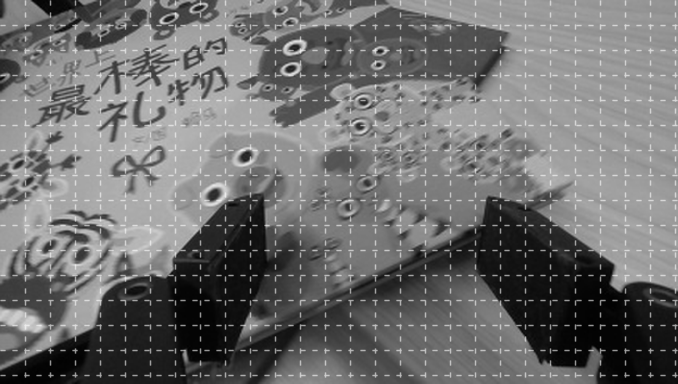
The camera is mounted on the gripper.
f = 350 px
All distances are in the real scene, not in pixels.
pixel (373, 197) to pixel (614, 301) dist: 6.1 cm
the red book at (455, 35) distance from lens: 17.6 cm
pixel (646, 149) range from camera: 13.5 cm
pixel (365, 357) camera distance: 11.5 cm
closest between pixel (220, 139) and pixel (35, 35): pixel (220, 139)
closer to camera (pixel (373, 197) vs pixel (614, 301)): pixel (614, 301)
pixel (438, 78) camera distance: 14.1 cm
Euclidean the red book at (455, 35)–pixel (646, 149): 9.7 cm
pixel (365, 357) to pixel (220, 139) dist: 9.8 cm
